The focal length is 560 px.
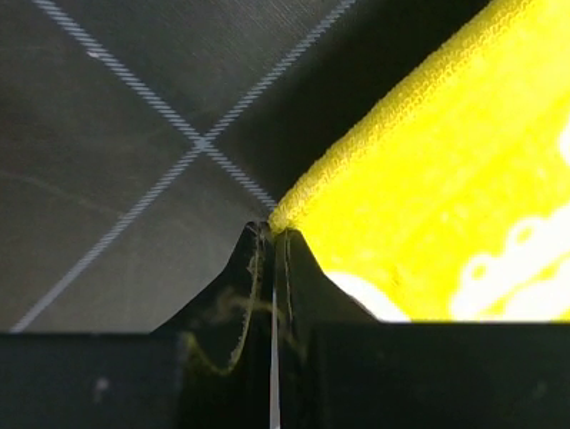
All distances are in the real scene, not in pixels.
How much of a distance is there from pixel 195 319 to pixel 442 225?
12.5cm

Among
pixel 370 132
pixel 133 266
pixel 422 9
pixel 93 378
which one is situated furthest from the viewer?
pixel 133 266

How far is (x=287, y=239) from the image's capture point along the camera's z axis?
128 mm

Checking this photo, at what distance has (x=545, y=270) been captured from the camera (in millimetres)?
212

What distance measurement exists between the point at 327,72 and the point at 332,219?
1.81 inches

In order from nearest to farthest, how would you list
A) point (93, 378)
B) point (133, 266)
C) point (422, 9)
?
point (93, 378)
point (422, 9)
point (133, 266)

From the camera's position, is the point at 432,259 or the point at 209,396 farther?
the point at 432,259

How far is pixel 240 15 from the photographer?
0.16 m

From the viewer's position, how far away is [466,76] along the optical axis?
0.494ft

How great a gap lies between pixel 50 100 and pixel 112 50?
0.02 m

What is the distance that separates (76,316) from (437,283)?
0.13 metres

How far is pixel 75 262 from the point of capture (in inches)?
7.33

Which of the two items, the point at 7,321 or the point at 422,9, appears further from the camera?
the point at 7,321

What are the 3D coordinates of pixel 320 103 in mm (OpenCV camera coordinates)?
(11, -35, 175)

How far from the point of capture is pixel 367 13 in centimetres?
16.5

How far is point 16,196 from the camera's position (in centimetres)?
17.2

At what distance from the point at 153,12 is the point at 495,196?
0.12 metres

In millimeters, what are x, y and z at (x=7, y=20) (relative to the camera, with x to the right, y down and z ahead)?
(-76, -53, 149)

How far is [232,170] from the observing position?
18.1cm

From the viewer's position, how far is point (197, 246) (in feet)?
0.63

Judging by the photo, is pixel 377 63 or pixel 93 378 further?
pixel 377 63

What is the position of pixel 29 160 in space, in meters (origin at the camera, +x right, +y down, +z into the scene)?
(-0.077, -0.016, 0.168)

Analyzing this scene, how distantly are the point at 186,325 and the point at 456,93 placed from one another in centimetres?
10.6
